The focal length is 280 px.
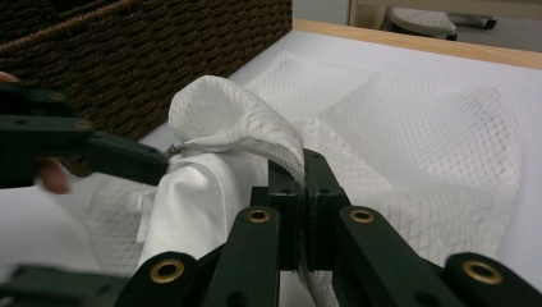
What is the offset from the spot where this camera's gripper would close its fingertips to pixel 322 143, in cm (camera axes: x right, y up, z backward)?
(3.7, 1.5, -13.3)

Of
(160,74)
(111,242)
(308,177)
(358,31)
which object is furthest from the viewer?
(358,31)

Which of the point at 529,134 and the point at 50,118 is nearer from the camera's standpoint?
the point at 50,118

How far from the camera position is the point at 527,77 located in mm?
304

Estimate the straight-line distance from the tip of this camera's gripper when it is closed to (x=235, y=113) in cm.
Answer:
4.0

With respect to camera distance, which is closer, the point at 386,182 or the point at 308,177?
the point at 308,177

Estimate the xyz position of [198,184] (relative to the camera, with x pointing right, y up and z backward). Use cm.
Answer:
(-3.1, -1.4, -12.0)

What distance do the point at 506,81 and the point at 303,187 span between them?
1.117ft

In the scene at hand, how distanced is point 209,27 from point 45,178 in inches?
9.23

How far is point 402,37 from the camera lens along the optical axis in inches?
16.76

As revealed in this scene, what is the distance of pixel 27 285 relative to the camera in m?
0.101

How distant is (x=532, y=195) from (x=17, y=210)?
1.361 ft

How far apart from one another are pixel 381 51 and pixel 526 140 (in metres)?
0.199

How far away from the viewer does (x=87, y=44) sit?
22.3 cm

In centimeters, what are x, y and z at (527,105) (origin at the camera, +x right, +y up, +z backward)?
(25.2, 4.7, -27.1)

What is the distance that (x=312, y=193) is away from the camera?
8.0 cm

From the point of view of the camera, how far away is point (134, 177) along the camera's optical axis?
14.6cm

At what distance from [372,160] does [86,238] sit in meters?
0.241

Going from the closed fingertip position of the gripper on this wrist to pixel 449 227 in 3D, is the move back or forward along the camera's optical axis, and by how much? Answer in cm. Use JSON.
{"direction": "forward", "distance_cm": 7.1}

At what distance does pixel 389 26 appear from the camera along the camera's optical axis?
1.685m

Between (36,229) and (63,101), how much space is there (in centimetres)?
14.2

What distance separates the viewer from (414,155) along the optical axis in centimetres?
24.0

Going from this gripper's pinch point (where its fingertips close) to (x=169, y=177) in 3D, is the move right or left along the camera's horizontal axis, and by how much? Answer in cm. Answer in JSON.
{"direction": "left", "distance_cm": 5.8}

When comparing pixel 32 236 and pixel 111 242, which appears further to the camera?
pixel 32 236

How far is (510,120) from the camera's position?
9.94 inches

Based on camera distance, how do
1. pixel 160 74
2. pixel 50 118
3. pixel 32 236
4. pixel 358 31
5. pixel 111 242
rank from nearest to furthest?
pixel 50 118 < pixel 111 242 < pixel 32 236 < pixel 160 74 < pixel 358 31

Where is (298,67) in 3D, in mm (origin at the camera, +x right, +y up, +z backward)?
(37, 114, -367)
